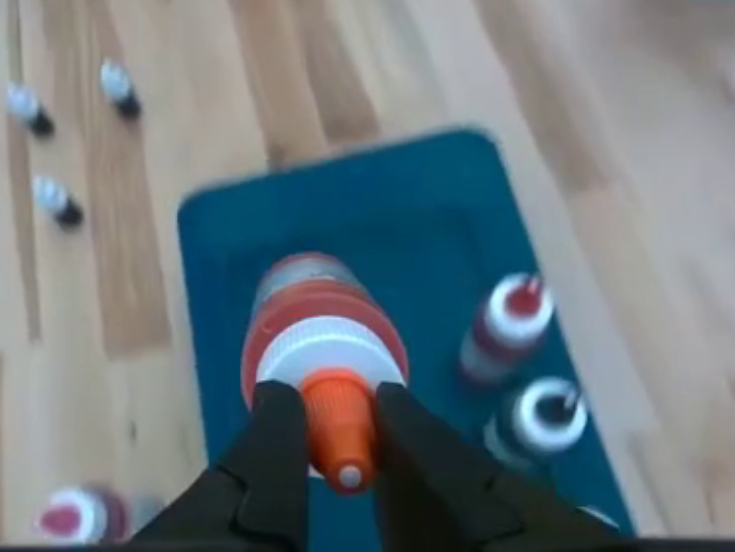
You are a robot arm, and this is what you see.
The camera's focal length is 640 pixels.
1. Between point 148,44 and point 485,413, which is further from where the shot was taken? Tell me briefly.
Point 148,44, I'd say.
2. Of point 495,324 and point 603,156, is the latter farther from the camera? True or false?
True
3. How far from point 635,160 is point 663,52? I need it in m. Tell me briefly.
It comes to 0.090 meters.
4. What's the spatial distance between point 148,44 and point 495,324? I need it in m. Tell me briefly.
I'd say 0.373 meters.
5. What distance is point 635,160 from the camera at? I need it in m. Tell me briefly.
The depth is 0.442 meters.
